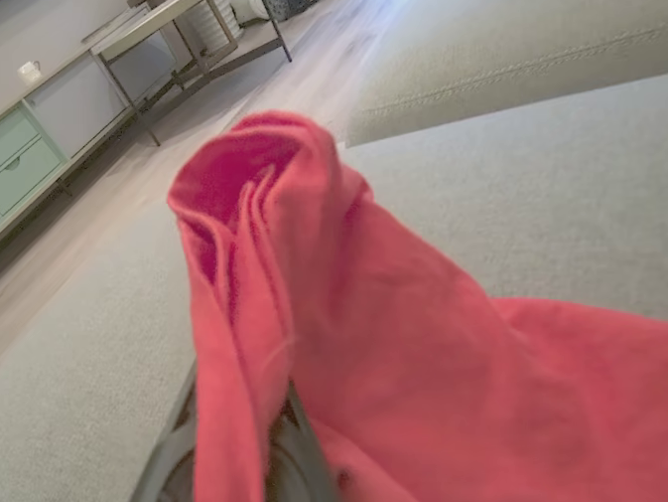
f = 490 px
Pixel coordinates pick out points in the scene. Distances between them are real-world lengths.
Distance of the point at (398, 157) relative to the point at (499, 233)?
14.5 centimetres
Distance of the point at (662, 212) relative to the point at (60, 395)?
36.9 centimetres
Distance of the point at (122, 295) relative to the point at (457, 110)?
38.8 centimetres
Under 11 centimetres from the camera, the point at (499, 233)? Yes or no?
no
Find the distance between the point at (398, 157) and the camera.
39.4 centimetres
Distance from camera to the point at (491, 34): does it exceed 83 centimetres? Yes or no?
no
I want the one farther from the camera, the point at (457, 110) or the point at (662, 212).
the point at (457, 110)
